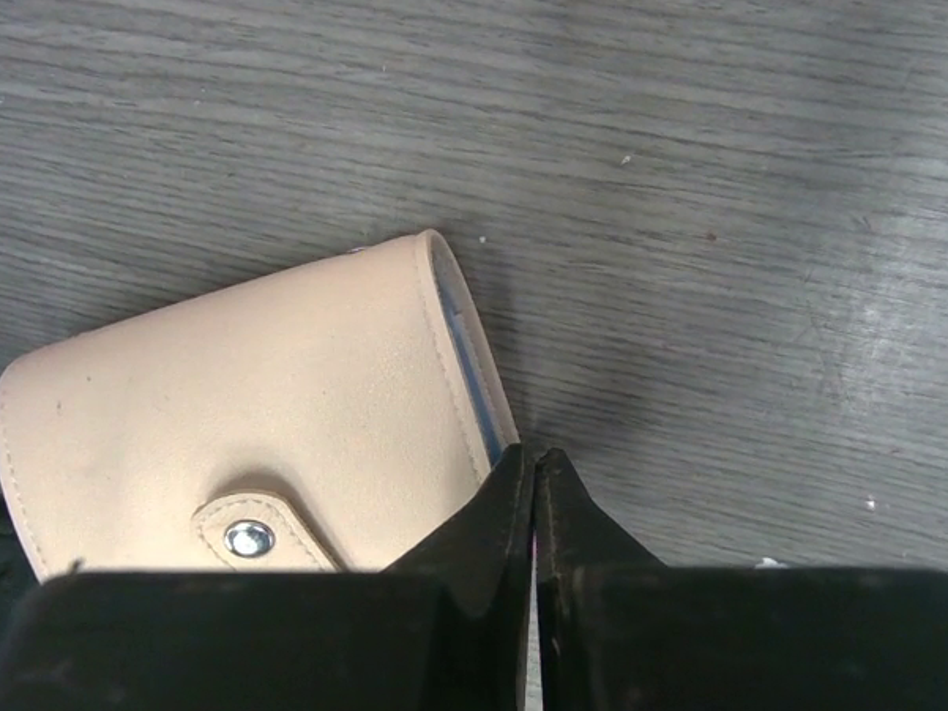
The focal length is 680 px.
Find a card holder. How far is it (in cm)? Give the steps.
Pixel: (259, 431)
Endpoints: (12, 517), (495, 369)
Apparent size = sqrt((495 - 12)**2 + (517 - 369)**2) = 505 px
Actual size ~ 11.1 cm
Depth = focal length * actual size / apparent size = 680 * 11.1 / 505 = 14.9 cm
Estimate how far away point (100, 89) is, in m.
0.14
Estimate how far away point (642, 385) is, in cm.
14.4
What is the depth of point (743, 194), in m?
0.13
